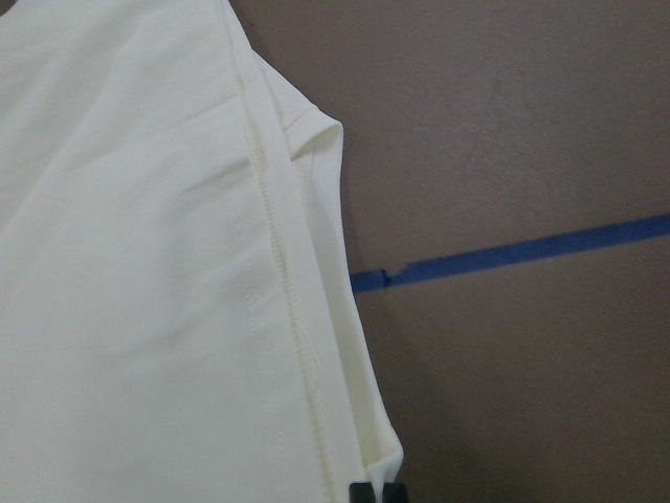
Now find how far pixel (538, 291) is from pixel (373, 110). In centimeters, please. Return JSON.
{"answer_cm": 12.9}
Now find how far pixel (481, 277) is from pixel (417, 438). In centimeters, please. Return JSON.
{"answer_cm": 7.5}
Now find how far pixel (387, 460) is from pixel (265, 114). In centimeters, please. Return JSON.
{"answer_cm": 19.1}
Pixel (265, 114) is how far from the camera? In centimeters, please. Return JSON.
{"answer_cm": 27.4}
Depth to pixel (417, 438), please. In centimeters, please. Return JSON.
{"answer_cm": 19.9}
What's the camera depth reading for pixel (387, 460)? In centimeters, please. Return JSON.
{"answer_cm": 18.0}
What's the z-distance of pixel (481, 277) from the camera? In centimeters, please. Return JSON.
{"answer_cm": 21.9}
